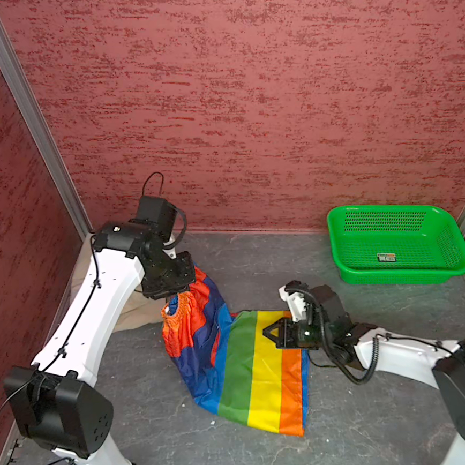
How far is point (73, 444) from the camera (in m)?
0.464
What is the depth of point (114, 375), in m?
0.930
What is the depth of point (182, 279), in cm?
71.7
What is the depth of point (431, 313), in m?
1.061
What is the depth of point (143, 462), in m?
0.812
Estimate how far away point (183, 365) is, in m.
0.801
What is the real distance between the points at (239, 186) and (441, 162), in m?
0.568
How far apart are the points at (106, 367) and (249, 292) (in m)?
0.417
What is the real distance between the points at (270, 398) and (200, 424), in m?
0.165
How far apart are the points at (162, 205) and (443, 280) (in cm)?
88.2
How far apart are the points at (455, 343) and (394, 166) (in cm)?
67.7
